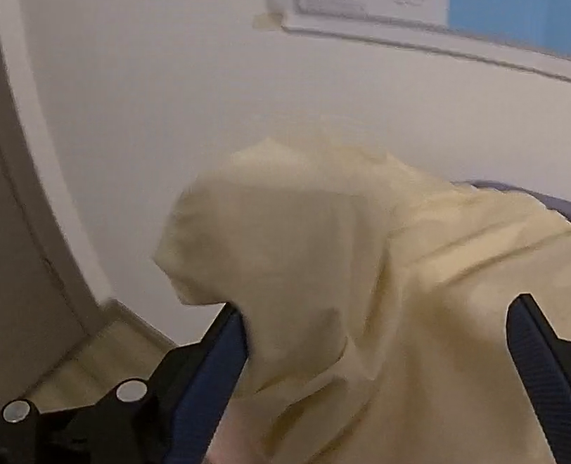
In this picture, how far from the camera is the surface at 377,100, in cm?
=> Roughly 34.2 cm.
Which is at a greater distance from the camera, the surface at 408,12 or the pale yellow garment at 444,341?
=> My answer is the surface at 408,12.
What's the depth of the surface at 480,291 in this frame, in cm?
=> Somewhere near 19.3 cm.
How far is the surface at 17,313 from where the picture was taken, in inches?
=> The depth is 36.8 in.
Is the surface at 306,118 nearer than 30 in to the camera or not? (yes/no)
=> yes
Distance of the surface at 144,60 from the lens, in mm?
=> It's 502 mm away.
